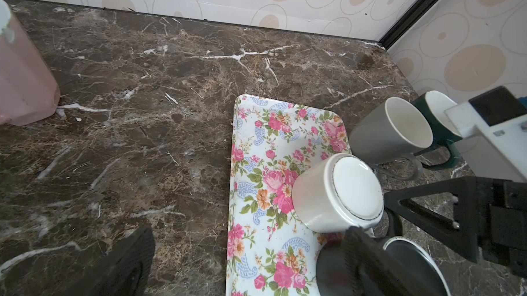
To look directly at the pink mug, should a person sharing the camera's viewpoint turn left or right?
left
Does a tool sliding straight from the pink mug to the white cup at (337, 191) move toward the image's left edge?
no
